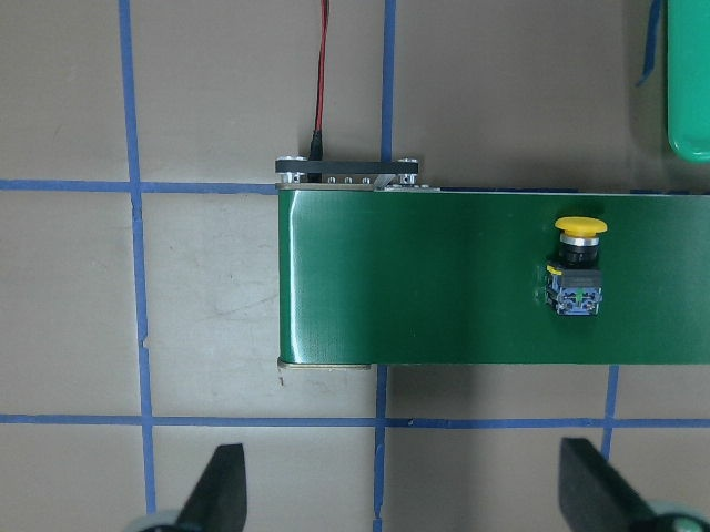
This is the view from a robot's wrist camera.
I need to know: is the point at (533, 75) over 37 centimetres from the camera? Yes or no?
yes

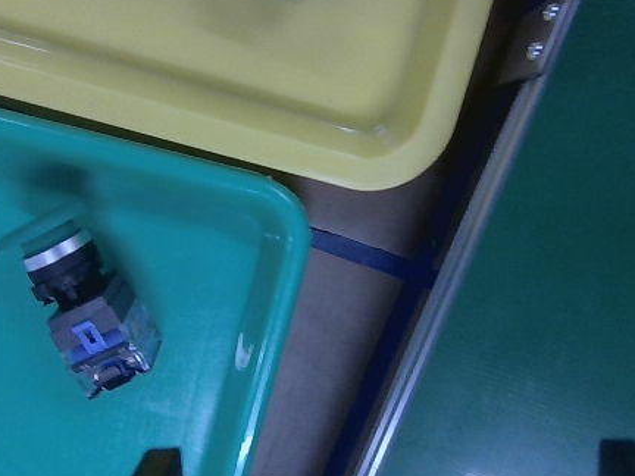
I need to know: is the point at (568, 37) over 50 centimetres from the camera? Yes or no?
no

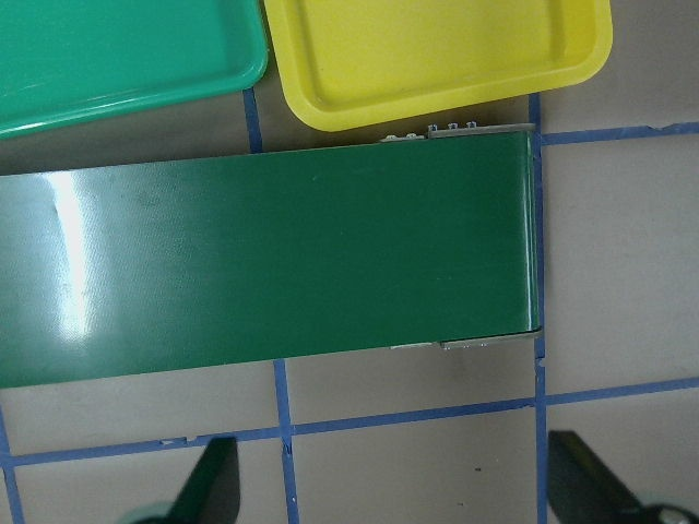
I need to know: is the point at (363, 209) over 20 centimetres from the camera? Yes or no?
yes

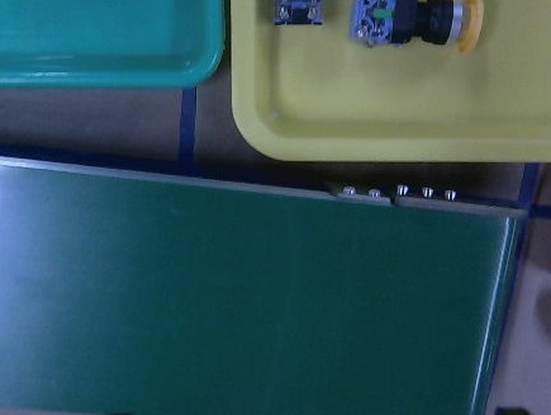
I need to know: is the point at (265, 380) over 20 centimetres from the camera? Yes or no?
yes

